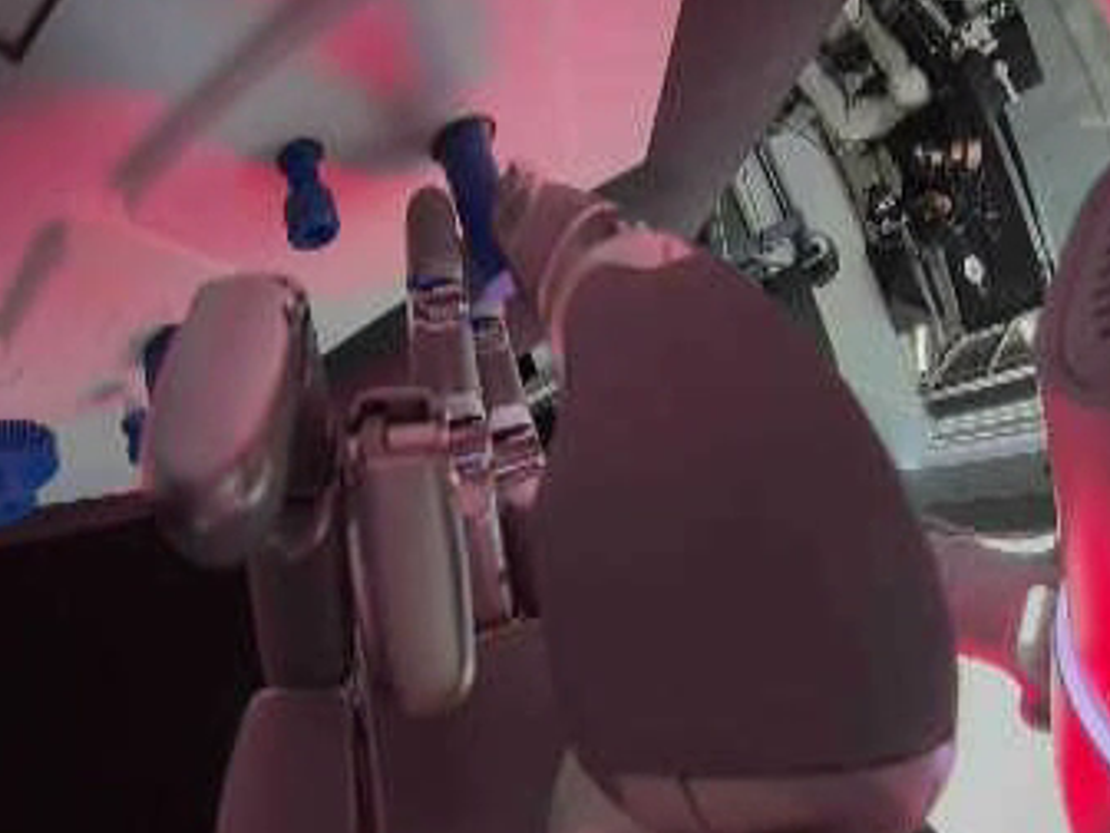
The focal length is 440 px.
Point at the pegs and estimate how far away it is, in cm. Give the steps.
Location: (308, 186)
Edges: (303, 139), (315, 250)
Span in the image = sqrt((315 - 303)**2 + (250 - 139)**2) = 112 px
Real span ~ 2.3 cm
Distance from the camera = focal length * real span / span in the image = 440 * 2.3 / 112 = 9.0 cm
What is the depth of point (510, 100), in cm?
13.2
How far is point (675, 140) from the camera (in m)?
0.238
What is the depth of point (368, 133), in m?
0.105
